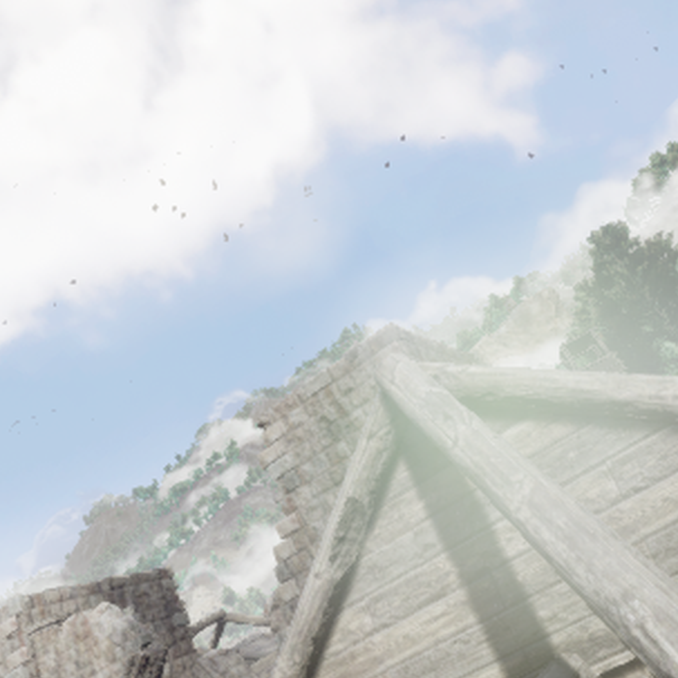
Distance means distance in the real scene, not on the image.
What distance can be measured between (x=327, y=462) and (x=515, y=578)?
9.90 m

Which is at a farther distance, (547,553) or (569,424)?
(569,424)

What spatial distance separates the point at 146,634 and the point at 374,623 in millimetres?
13054

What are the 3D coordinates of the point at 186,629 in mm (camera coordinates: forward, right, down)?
(24719, -5004, 9523)

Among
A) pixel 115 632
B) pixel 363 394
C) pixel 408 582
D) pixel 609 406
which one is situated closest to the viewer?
pixel 609 406

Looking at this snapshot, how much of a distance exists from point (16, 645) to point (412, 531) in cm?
1689

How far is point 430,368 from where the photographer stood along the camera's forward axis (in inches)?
299

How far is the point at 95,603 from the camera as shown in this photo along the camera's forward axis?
22.4 meters

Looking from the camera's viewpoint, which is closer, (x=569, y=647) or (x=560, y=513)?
(x=560, y=513)

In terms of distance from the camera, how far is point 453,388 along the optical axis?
7369 mm

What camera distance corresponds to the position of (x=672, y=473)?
6429mm

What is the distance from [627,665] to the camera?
663 centimetres

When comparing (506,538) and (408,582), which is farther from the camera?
(408,582)

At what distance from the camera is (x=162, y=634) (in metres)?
23.8

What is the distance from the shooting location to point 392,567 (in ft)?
25.6

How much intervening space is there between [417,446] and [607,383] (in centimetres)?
212

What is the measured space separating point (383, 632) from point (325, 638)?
0.72 m

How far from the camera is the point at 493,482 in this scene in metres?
5.32

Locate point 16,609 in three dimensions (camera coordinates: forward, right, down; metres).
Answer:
(20.43, -8.79, 7.33)

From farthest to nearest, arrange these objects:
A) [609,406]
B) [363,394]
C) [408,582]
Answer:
[363,394], [408,582], [609,406]

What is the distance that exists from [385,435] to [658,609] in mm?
4058

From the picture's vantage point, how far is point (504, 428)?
23.8ft

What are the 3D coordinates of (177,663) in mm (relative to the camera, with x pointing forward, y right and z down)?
(23695, -5058, 10143)
